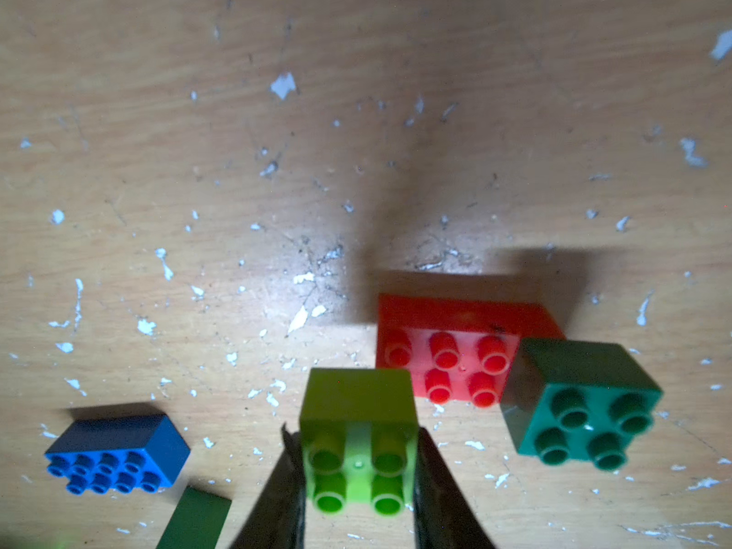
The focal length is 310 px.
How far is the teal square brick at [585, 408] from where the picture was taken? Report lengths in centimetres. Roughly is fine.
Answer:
Approximately 8 cm
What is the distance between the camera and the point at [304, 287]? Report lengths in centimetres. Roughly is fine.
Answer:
Approximately 12 cm
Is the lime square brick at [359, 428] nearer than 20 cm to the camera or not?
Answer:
Yes
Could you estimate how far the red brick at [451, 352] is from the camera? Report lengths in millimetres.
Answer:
Approximately 100 mm
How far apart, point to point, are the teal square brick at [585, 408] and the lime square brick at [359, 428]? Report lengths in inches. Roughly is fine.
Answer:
Approximately 2 in
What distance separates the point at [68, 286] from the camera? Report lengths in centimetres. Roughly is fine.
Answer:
Approximately 13 cm
